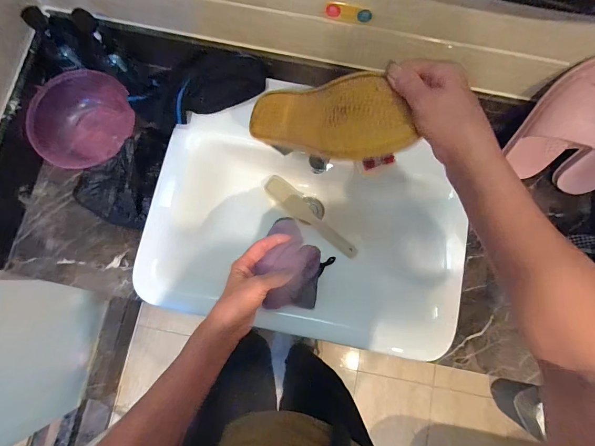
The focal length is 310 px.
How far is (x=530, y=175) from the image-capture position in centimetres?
58.4

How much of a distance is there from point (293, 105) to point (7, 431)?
1.06 metres

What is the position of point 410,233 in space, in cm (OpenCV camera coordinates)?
(20.0, 1.9, 55.3)

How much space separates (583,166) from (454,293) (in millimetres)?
331

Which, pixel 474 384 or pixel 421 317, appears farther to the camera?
pixel 474 384

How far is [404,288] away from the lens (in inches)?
21.28

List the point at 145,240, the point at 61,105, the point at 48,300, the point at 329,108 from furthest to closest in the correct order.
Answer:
1. the point at 48,300
2. the point at 61,105
3. the point at 145,240
4. the point at 329,108

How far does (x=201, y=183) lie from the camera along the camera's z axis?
552mm

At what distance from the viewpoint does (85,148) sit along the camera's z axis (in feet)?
1.91

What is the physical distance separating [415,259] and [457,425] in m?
0.86

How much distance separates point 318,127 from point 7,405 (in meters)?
1.01

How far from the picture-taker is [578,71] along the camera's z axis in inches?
17.54

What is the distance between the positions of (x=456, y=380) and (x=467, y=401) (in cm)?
6.9

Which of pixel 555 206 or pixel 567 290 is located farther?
pixel 555 206

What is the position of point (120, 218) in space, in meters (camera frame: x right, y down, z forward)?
(-0.311, -0.008, 0.546)

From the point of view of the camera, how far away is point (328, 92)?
34.1 centimetres

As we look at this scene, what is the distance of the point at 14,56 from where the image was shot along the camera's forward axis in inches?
19.85

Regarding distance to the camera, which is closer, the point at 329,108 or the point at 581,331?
the point at 581,331

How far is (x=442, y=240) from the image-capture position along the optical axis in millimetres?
519

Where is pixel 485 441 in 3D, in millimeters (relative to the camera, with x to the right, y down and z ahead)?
(612, 709, 1011)

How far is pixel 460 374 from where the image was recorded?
1079mm

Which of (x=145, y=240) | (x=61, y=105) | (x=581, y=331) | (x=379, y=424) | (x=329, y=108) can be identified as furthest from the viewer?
(x=379, y=424)

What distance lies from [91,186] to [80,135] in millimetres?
116
